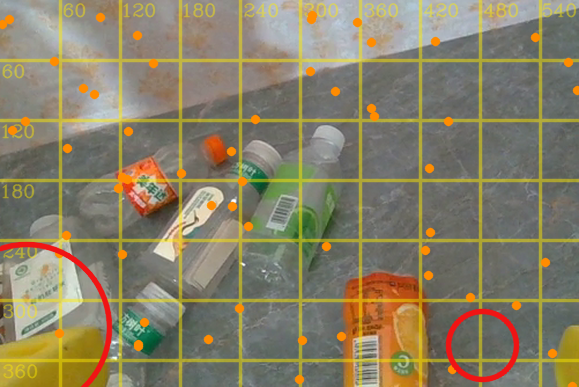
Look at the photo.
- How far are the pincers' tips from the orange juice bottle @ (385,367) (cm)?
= 21.7
